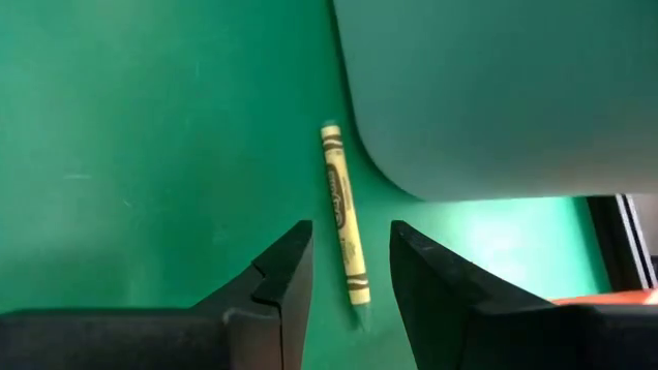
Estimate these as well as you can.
The depth of the yellow crayon at 344,211 is 14 centimetres.
Comparing the point at 273,96 and the point at 587,241, the more distant object is the point at 587,241.
Looking at the point at 435,173 and the point at 294,271, the one further back is the point at 435,173.
